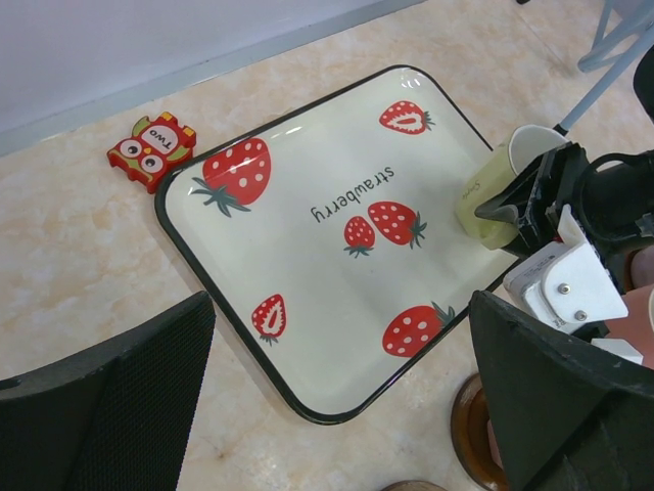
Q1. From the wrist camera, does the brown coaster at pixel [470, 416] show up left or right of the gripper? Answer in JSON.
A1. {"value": "right"}

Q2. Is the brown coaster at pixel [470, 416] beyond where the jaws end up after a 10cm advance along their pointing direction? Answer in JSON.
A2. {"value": false}

